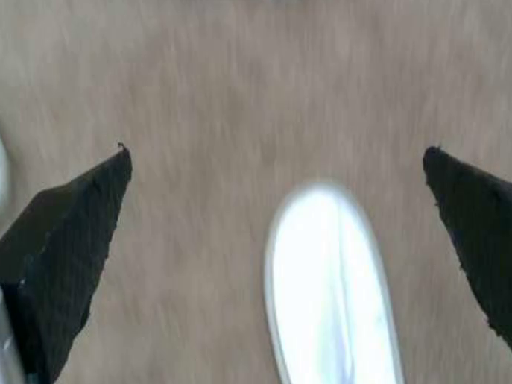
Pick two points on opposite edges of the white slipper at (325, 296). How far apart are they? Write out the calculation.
Actual size ≈ 11.7 cm
Endpoints: (266, 307), (386, 286)
Size in pixels = √((386 − 266)² + (307 − 286)²) = 122 px
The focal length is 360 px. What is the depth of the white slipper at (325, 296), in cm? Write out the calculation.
Distance from the camera = focal length × actual size / size in pixels = 360 × 11.7 / 122 = 34.5 cm
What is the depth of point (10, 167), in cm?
39.8
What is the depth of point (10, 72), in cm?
43.7
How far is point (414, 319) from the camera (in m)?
0.339
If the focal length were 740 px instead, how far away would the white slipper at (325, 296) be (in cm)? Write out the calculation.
Distance from the camera = focal length × actual size / size in pixels = 740 × 11.7 / 122 = 71.0 cm
